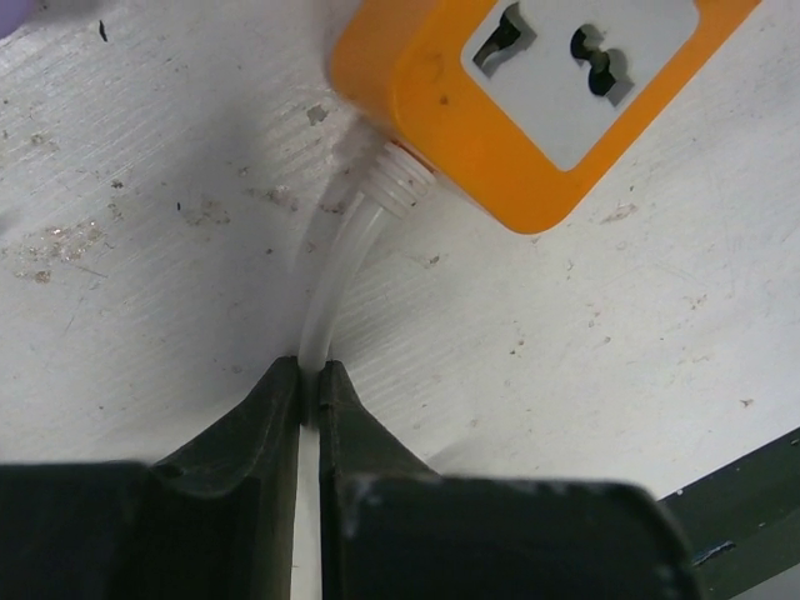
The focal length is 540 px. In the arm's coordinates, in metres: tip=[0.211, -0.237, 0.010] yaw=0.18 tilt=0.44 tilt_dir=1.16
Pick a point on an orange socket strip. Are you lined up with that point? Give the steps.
Orange socket strip: pixel (421, 94)
Where the gripper would land: (310, 362)
Offset right in the image ≈ 0.011 m
Offset up in the image ≈ 0.076 m
Image right, in the arm's axes = (cos(yaw), sin(yaw)) = (cos(0.18), sin(0.18)) = (0.984, 0.179)
Image up, in the arm's axes = (-sin(yaw), cos(yaw)) = (-0.179, 0.984)
Move = offset right × image right + offset up × image up = 0.011 × (0.984, 0.179) + 0.076 × (-0.179, 0.984) = (-0.003, 0.077) m
Goal = tip + move = (0.211, -0.237) + (-0.003, 0.077) = (0.208, -0.160) m
Length of the move = √((-0.003)² + 0.077²) = 0.077 m
Lined up (within 0.02 m)? 0.077 ≥ 0.02, so no
